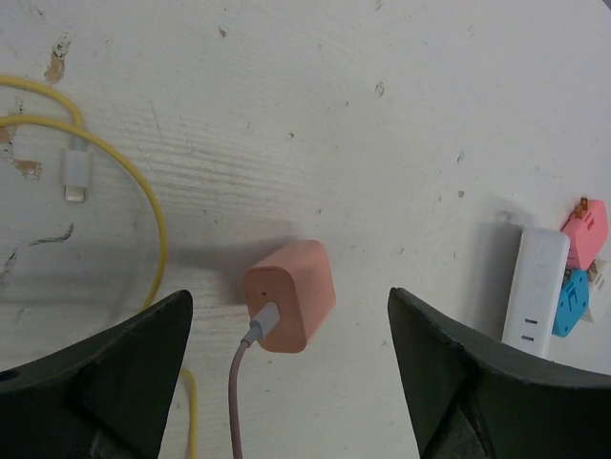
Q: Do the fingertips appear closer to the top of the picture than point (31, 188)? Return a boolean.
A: False.
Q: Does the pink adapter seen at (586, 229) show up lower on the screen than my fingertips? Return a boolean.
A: False.
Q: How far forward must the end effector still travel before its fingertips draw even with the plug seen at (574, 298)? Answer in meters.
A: Around 0.122 m to go.
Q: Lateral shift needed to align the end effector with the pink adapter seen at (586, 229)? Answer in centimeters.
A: Roughly 28.8 cm to the right.
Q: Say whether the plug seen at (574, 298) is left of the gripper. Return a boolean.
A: false
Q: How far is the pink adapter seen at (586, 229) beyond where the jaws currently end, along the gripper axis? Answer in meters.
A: About 0.168 m, forward only.
